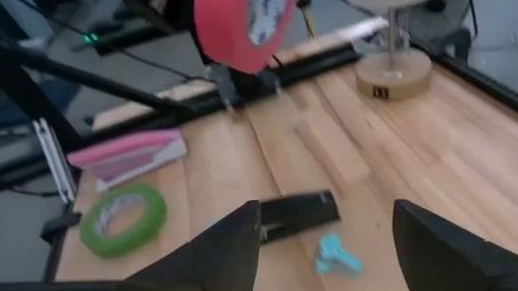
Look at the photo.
Question: Answer true or false: the red-pink tape roll at (244, 8) is to the left of the green tape roll at (111, 247).
Answer: false

Question: If the red-pink tape roll at (244, 8) tows the green tape roll at (111, 247) behind it, which way is the pair heading in the image, left or right?
Answer: right

Question: First claim: the red-pink tape roll at (244, 8) is closer to the camera than the green tape roll at (111, 247). Second claim: the green tape roll at (111, 247) is closer to the camera than the red-pink tape roll at (244, 8). Which should be rejected, the first claim or the second claim?
Answer: the second claim

Question: Assuming they are the same real size, which would fill more of this camera's frame, the green tape roll at (111, 247) or the red-pink tape roll at (244, 8)?
Answer: the red-pink tape roll

